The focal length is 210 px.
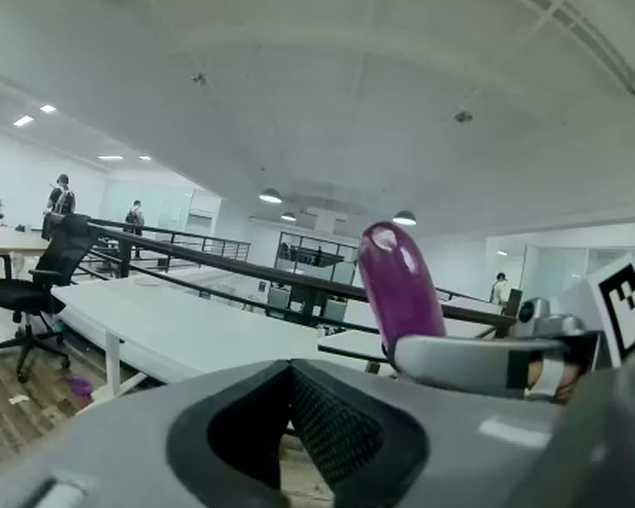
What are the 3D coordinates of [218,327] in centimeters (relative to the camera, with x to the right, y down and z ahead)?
(-43.4, 33.2, 85.9)

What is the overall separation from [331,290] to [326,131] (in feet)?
12.558

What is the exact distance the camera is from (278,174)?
234.95 inches

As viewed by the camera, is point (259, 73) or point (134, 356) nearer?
point (134, 356)

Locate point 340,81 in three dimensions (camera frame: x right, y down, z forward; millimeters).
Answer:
(421, -2632, 2811)

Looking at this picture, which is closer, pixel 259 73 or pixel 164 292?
pixel 164 292

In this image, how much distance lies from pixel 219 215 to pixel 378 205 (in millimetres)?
4973

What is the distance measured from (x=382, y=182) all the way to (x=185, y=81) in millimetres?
4792

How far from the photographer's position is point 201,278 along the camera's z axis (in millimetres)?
5067

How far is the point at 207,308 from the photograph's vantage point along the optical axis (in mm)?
1040

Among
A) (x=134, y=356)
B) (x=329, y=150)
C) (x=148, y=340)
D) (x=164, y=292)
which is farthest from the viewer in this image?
(x=329, y=150)

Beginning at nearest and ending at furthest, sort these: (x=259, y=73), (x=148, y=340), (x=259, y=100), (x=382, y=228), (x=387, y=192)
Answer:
(x=382, y=228) → (x=148, y=340) → (x=259, y=73) → (x=259, y=100) → (x=387, y=192)

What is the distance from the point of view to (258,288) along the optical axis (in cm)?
816.5

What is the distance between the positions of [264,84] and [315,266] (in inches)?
250.33

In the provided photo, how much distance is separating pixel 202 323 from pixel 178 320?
109 mm

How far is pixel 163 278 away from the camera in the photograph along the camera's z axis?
1268 mm

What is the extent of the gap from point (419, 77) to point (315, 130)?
2162 mm

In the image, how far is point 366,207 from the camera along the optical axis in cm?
688.4

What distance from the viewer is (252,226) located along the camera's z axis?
8.282 m

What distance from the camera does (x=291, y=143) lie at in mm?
4514

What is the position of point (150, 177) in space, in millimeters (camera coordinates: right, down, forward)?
(-5385, -2589, 5578)

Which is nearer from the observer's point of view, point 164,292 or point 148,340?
point 148,340

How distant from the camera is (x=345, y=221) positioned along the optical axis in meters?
7.886
